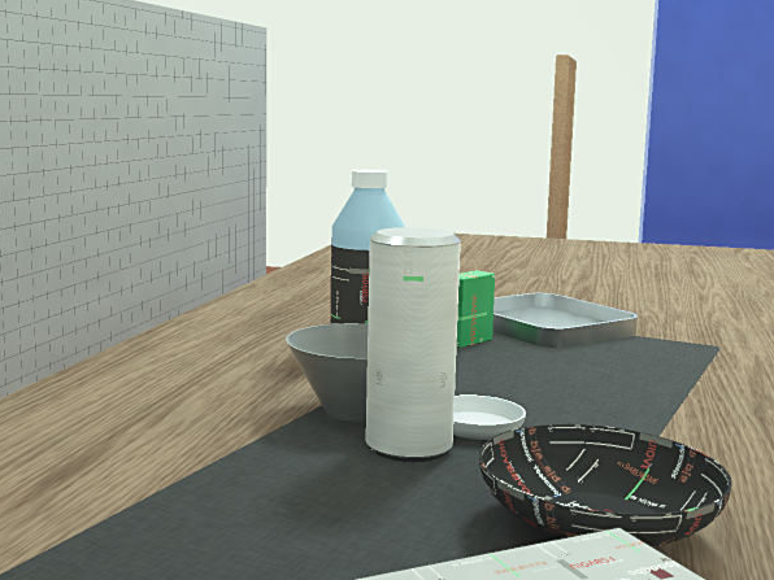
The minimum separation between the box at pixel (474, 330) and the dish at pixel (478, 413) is 180 mm.
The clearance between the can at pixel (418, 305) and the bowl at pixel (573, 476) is 52 mm.
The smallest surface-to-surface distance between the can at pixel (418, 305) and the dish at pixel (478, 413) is 4 mm.
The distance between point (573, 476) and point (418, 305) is 125 mm.
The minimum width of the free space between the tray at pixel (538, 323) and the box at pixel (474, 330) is 22 mm.
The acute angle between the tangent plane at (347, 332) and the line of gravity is 27 degrees.
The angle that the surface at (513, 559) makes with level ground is 0 degrees.
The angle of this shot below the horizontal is 11 degrees.
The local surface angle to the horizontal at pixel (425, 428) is 90 degrees.
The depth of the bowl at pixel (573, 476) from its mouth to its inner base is 29 mm.
